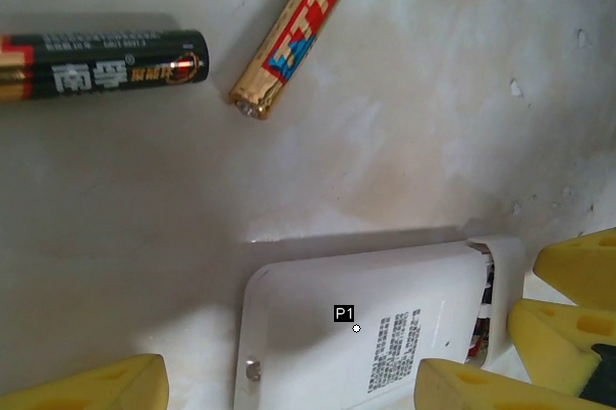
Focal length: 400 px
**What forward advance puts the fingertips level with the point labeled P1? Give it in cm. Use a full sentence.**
Counting only the direction the gripper points, the point labeled P1 is ahead of the jaw tips by 1.9cm.

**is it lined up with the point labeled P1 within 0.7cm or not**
Nope

